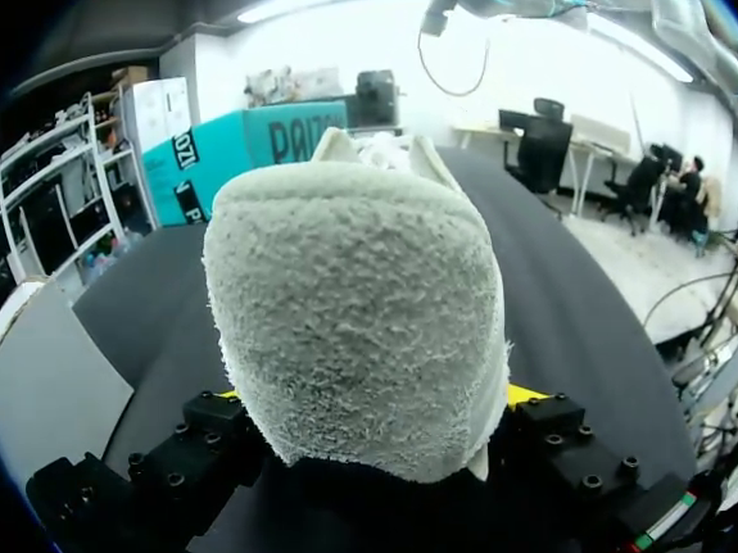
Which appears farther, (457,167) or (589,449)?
(457,167)

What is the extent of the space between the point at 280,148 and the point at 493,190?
0.347 metres

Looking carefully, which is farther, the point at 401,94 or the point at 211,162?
the point at 401,94

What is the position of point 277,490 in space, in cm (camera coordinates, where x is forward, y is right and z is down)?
(8.4, -4.1, 9.1)

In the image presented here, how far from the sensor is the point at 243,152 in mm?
305

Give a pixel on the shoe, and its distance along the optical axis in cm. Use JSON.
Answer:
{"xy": [361, 313], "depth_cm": 4.8}

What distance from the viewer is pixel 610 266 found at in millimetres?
1431

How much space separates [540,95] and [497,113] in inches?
24.97

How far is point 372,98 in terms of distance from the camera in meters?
2.259

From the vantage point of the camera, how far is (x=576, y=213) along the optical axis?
2166mm

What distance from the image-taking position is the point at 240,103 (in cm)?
278.8

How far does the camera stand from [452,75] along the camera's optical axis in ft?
7.180

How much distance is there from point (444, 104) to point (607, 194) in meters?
2.372

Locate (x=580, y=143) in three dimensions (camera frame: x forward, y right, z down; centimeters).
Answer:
(193.5, 218.2, -143.5)

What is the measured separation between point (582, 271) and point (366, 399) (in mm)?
251

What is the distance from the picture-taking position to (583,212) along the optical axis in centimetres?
224.7

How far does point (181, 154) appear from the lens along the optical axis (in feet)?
1.051

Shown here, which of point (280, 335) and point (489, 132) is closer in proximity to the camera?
point (280, 335)
